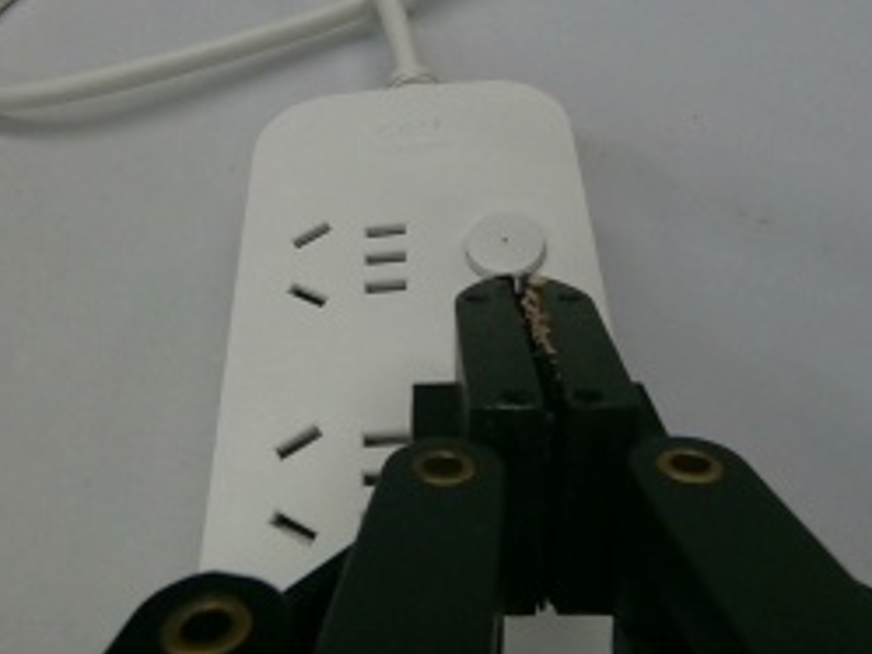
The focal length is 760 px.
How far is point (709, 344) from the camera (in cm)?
16.0
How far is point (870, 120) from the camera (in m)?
0.191
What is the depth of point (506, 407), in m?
0.074
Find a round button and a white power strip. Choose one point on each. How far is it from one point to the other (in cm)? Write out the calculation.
Round button: pixel (502, 246), depth ≈ 13.8 cm
White power strip: pixel (414, 187), depth ≈ 15.0 cm
Offset across the image ≈ 2.0 cm
Depth offset = 15.0 - 13.8 = 1.2 cm
Total distance = √(offset across the image² + depth offset²) = √(2.0² + 1.2²) = 2.3 cm
